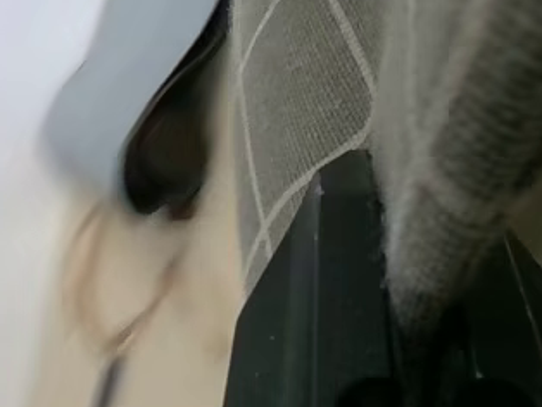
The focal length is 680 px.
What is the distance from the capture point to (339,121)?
0.11 m

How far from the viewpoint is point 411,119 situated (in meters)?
0.07

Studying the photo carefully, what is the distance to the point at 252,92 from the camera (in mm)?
134

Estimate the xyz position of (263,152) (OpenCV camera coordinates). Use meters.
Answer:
(-0.001, -0.010, 0.126)

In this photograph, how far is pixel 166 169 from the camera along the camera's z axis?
28.3 centimetres

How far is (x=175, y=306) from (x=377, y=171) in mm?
254

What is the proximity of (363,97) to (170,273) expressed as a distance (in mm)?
242

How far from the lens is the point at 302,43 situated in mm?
119

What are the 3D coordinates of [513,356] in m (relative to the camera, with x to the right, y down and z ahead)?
(0.022, 0.014, 0.060)

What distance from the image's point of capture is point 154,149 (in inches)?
10.95

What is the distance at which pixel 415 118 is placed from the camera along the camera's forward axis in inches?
2.55

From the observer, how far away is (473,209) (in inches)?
2.30

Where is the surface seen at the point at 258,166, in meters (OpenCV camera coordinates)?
(-0.002, -0.007, 0.128)

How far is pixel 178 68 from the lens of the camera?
273mm
